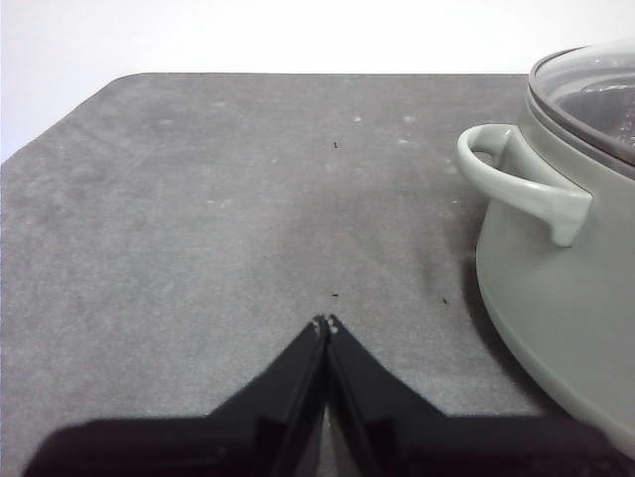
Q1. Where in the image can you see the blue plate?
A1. This photo doesn't show any blue plate.

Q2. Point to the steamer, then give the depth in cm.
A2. (556, 298), 20.1 centimetres

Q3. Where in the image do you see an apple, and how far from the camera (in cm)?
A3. I don't see the apple anywhere in the frame.

